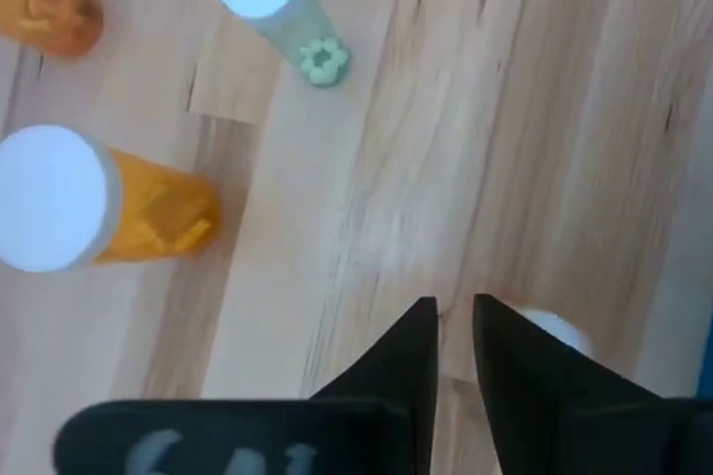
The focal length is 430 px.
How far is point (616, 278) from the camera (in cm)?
16.8
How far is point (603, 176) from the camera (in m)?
0.17
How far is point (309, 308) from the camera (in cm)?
18.2
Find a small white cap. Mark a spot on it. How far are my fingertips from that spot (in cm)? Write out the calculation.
Where the fingertips would meet: pixel (451, 314), depth ≈ 11.0 cm
Small white cap: pixel (51, 175), depth ≈ 12.3 cm
Ahead = object depth - fingertip depth = 12.3 - 11.0 = 1.3 cm
Right of the fingertips ≈ -11.4 cm
Down from the fingertips ≈ -3.7 cm
Distance = √(ahead² + right² + down²) = √(1.3² + (-11.4)² + (-3.7)²) = 12.1 cm
